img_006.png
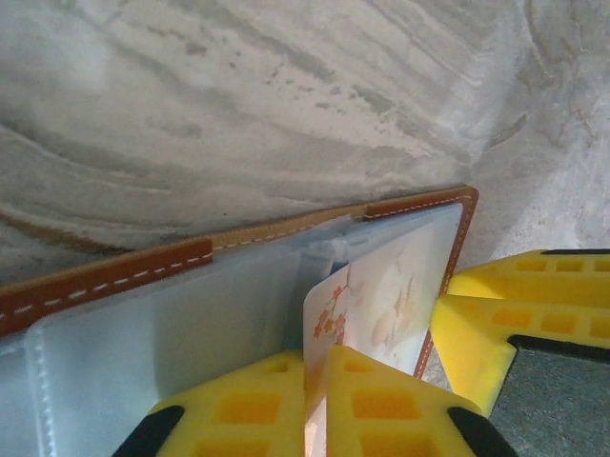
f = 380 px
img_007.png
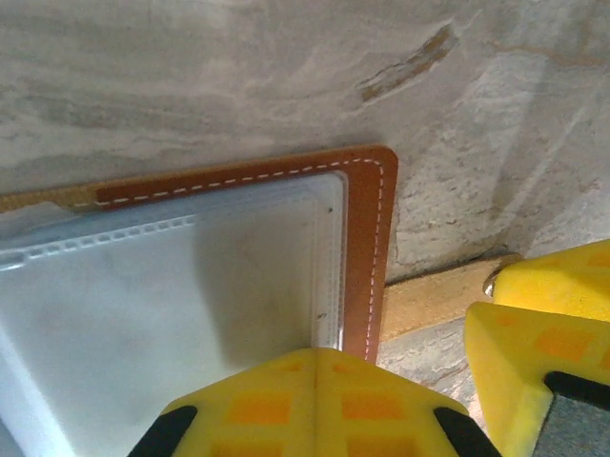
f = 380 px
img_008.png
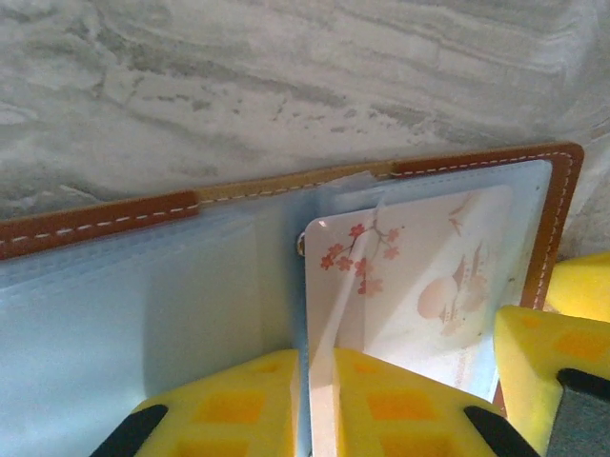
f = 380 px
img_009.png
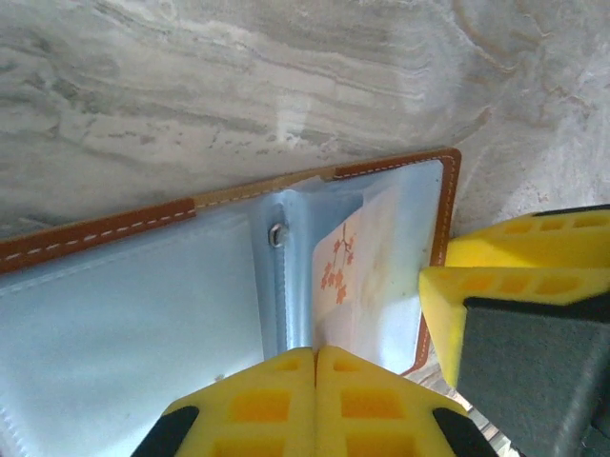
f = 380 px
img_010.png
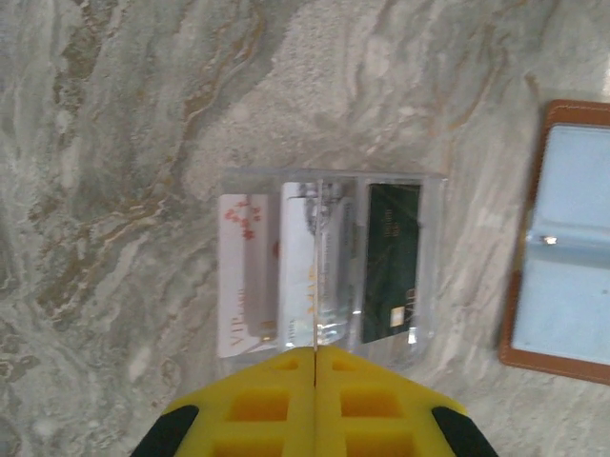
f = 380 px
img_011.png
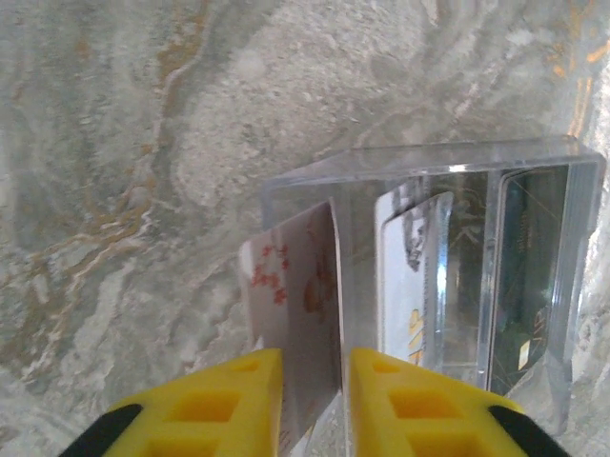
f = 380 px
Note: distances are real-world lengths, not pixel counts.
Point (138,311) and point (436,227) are 153 mm apart.
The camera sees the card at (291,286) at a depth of 104 mm.
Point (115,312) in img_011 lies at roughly 195 mm from the camera.
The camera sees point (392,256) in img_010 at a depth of 203 mm.
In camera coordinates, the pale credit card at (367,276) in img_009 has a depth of 128 mm.
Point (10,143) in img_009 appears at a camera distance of 66 mm.
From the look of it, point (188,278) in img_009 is 93 mm from the camera.
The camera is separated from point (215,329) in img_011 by 192 mm.
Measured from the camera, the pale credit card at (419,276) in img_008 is 97 mm away.
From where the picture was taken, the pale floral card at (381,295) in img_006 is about 104 mm away.
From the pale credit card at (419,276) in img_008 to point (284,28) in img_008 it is 66 mm.
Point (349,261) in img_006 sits 87 mm from the camera.
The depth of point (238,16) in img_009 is 81 mm.
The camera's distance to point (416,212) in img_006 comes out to 109 mm.
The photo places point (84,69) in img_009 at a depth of 69 mm.
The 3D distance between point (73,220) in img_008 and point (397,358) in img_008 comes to 86 mm.
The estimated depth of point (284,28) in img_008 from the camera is 67 mm.
